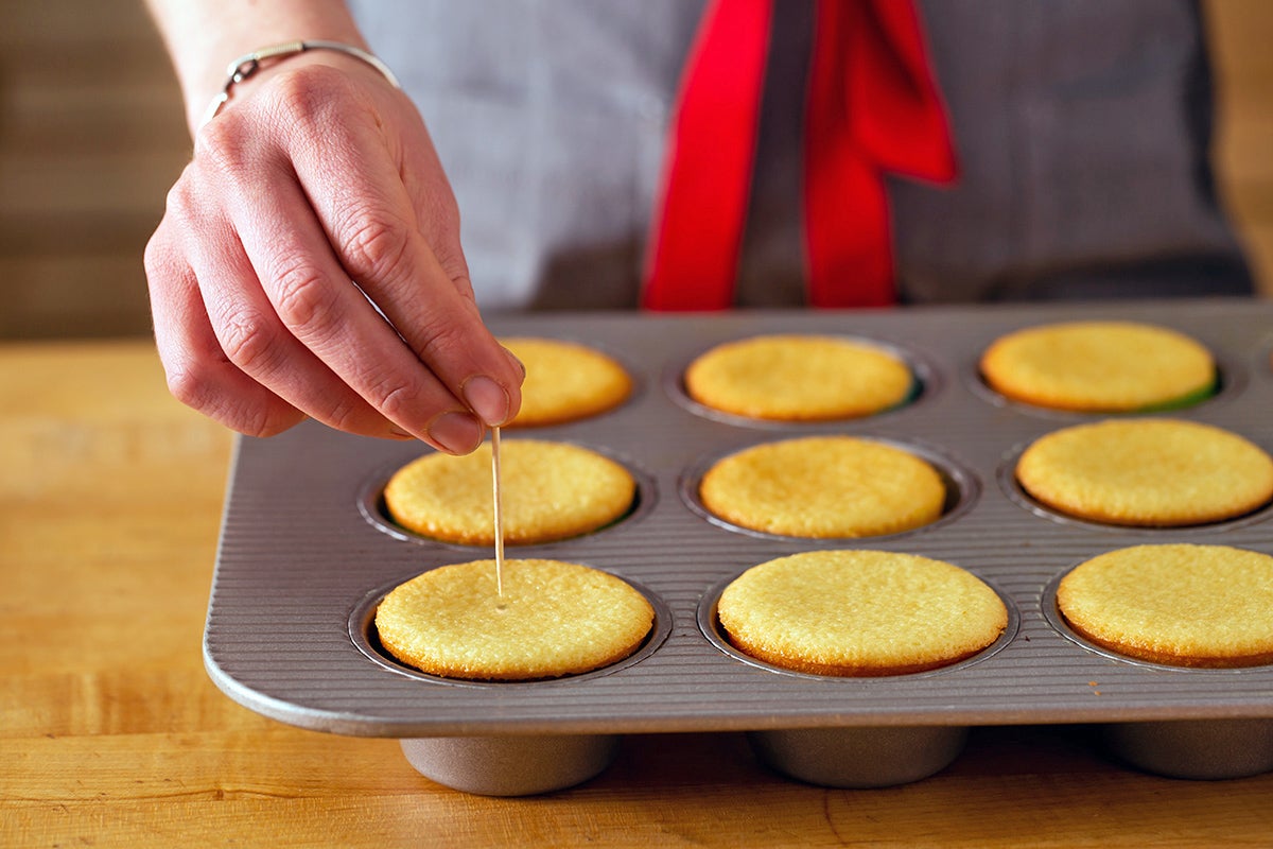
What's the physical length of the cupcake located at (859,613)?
roughly 7.5 centimeters
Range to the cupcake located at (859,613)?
roughly 56.2 centimeters
